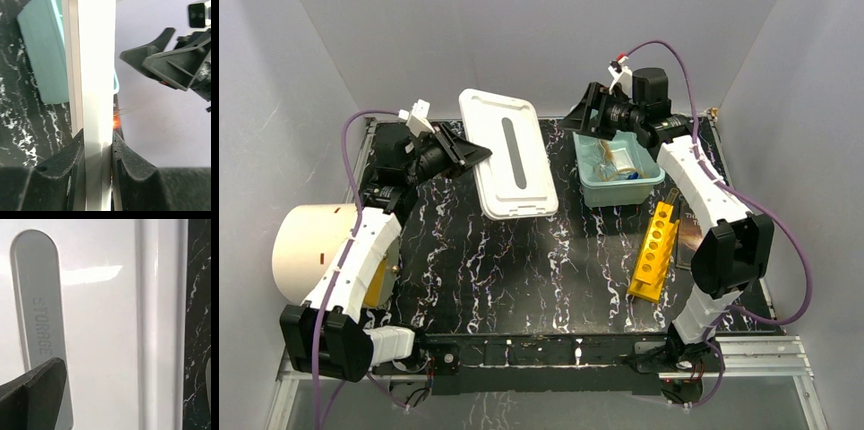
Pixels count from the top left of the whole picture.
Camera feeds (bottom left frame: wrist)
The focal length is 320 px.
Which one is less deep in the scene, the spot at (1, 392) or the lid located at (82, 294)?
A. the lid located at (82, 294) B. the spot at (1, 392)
B
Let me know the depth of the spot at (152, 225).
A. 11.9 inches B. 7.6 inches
B
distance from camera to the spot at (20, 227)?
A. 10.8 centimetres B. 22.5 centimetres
B
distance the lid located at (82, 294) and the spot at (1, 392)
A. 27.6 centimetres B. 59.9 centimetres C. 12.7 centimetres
C
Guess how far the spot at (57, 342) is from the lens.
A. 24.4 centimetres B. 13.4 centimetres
A
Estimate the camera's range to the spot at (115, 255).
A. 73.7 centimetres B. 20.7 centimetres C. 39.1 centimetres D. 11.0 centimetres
B
